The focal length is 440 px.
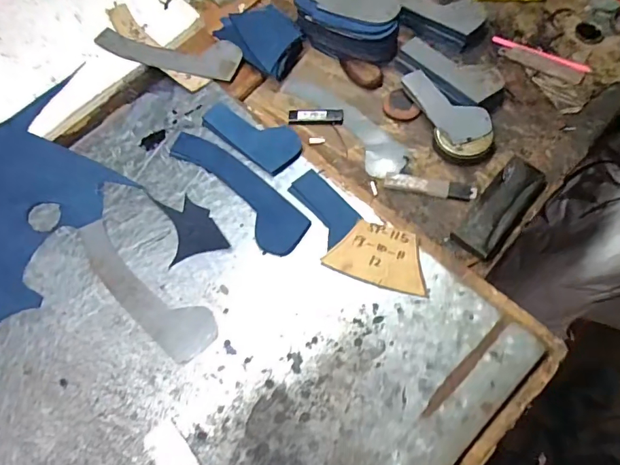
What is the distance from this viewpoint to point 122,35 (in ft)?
2.194

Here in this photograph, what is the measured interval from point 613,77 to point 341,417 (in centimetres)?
63.6

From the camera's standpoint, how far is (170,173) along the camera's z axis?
1.961 ft

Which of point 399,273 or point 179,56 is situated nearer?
point 399,273

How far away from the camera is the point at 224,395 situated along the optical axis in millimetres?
475

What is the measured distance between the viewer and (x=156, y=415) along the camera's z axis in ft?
1.541

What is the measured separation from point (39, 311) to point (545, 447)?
1.305 metres

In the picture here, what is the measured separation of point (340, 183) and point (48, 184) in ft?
1.405

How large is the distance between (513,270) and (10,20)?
1065 mm

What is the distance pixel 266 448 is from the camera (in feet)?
1.478

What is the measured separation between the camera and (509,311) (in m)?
0.476

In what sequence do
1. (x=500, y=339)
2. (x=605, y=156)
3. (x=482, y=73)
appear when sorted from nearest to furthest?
(x=500, y=339) → (x=482, y=73) → (x=605, y=156)

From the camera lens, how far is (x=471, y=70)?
61.8cm

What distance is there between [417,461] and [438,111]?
439mm

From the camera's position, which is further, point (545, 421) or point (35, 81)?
point (545, 421)

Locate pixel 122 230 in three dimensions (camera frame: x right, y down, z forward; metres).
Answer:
(-0.243, -0.003, 0.565)

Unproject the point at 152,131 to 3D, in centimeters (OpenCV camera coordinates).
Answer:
(-22.6, -14.5, 62.7)

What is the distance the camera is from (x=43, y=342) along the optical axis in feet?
1.672

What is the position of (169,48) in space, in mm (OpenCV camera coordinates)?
(-215, -281, 667)

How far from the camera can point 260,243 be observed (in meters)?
0.539

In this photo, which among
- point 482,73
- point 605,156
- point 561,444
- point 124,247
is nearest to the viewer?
point 124,247

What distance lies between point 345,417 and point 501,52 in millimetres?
596

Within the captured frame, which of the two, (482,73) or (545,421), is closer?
(482,73)
